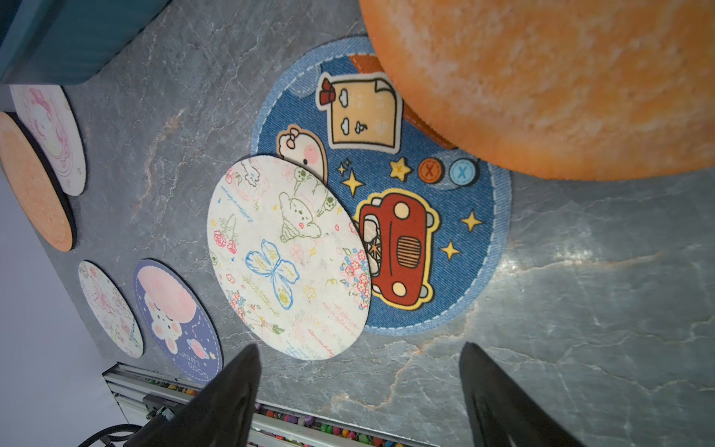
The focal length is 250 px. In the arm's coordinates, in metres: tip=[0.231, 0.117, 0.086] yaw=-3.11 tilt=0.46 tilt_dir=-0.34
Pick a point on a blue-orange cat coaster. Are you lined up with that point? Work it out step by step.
Blue-orange cat coaster: at (425, 199)
Where the gripper would land: (408, 270)
Error right in the picture ~ 0.007 m
Error up in the picture ~ 0.045 m
Picture right, in the arm's axes = (cos(yaw), sin(yaw)) = (cos(-3.11), sin(-3.11)) = (-1.000, -0.032)
Picture up, in the arm's axes = (-sin(yaw), cos(yaw)) = (0.032, -1.000)
Move = error right * picture right + error up * picture up = 0.007 * (-1.000, -0.032) + 0.045 * (0.032, -1.000) = (-0.006, -0.045) m
Goal = tip + move = (0.231, 0.117) + (-0.006, -0.045) = (0.225, 0.072) m
Length of the move = sqrt((-0.006)**2 + (-0.045)**2) = 0.045 m
Lined up (within 0.02 m)? 0.045 >= 0.02, so no
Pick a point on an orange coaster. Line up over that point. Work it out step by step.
Orange coaster: at (574, 89)
Where the gripper would land: (408, 270)
Error right in the picture ~ 0.064 m
Error up in the picture ~ 0.094 m
Picture right, in the arm's axes = (cos(yaw), sin(yaw)) = (cos(-3.11), sin(-3.11)) = (-1.000, -0.032)
Picture up, in the arm's axes = (-sin(yaw), cos(yaw)) = (0.032, -1.000)
Move = error right * picture right + error up * picture up = 0.064 * (-1.000, -0.032) + 0.094 * (0.032, -1.000) = (-0.061, -0.096) m
Goal = tip + move = (0.231, 0.117) + (-0.061, -0.096) = (0.170, 0.021) m
Length of the move = sqrt((-0.061)**2 + (-0.096)**2) = 0.114 m
Already lined up (within 0.02 m)? 0.114 >= 0.02, so no
